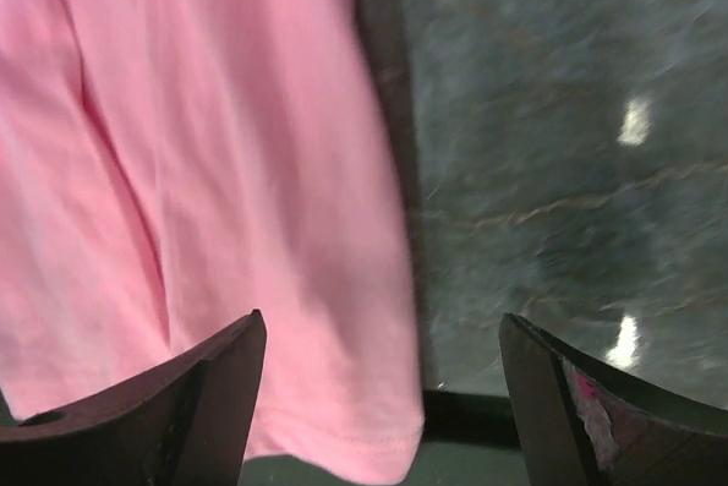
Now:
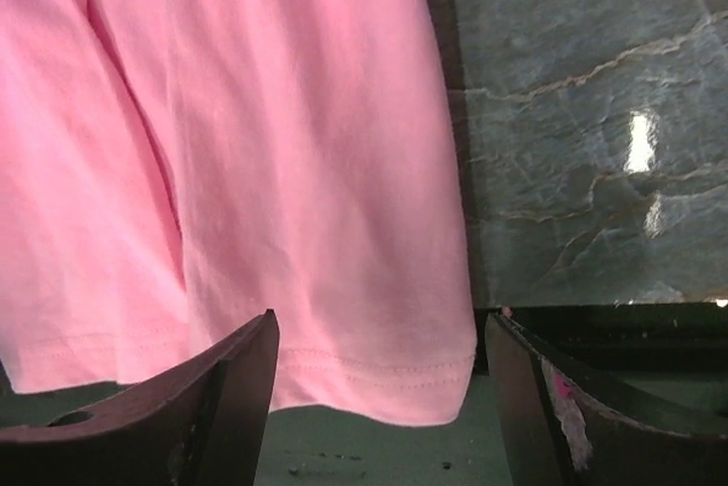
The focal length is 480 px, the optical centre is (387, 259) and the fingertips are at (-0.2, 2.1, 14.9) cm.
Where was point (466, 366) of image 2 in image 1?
[414, 440]
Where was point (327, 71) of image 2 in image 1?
[301, 190]
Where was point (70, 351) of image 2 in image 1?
[64, 386]
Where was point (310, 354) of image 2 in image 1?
[281, 413]
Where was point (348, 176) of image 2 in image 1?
[316, 278]
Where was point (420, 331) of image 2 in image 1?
[374, 409]
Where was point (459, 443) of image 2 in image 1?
out of view
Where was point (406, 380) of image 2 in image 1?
[362, 448]
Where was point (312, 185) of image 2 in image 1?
[285, 281]
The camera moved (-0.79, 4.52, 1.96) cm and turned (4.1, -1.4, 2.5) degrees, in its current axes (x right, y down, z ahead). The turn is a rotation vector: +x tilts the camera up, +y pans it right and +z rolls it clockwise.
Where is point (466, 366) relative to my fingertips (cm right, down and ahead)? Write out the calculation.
Same point in image 1: (414, 440)
Lens distortion: small
With the camera's turn undone = (414, 440) rotated by (-4.1, 1.4, -2.5) degrees = (436, 479)
Disparity in y = 479 - 366 = 113 px
Pixels from centre = 479 - 259 = 220 px
Depth = (focal length * move down - pixels from centre * move ahead) / disparity = (480 * 4.52 - 220 * 1.96) / 113 = (2169.6 - 431.2) / 113 = 1738.4 / 113 = 15.4 cm
Right of the camera = (x - centre x) * depth / focal length = (466 - 387) * 15.4 / 480 = 2.5 cm
Down from the camera = (y - centre y) * depth / focal length = (366 - 259) * 15.4 / 480 = 3.4 cm
From the fingertips = (right, down, depth) - fingertips = (2.5, 3.4, 15.4) - (-0.2, 2.1, 14.9) = (2.7, 1.3, 0.5) cm
Is that point where the fingertips would close? maybe
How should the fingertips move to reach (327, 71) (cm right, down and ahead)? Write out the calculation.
Same point in image 1: (301, 190)
Lens distortion: small
With the camera's turn undone = (301, 190) rotated by (-4.1, 1.4, -2.5) degrees = (311, 228)
Disparity in y = 228 - 71 = 157 px
Pixels from centre = 228 - 259 = -31 px
Depth = (focal length * move down - pixels from centre * move ahead) / disparity = (480 * 4.52 - (-31) * 1.96) / 157 = (2169.6 - (-60.76)) / 157 = 2230.36 / 157 = 14.2 cm
Right of the camera = (x - centre x) * depth / focal length = (327 - 387) * 14.2 / 480 = -1.8 cm
Down from the camera = (y - centre y) * depth / focal length = (71 - 259) * 14.2 / 480 = -5.6 cm
From the fingertips = (right, down, depth) - fingertips = (-1.8, -5.6, 14.2) - (-0.2, 2.1, 14.9) = (-1.6, -7.7, -0.7) cm
Is that point where the fingertips would close? no
